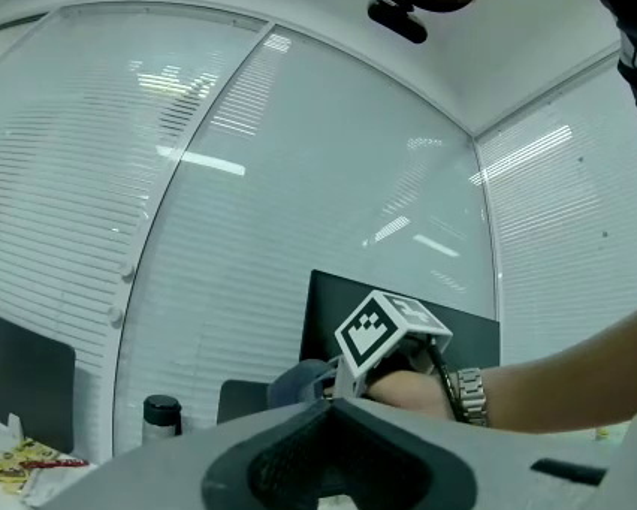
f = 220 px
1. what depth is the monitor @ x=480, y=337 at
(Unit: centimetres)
50.6 centimetres
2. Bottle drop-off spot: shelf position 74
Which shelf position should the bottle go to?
The bottle should go to shelf position 74.
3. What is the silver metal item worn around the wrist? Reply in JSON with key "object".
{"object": "watch"}
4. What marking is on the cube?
The cube has black and white square, pixel-like markers on its faces.
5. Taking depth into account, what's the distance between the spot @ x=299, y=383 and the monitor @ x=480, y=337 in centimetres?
53.2 centimetres
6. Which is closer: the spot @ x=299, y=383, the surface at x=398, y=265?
The spot @ x=299, y=383
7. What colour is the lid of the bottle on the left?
Black
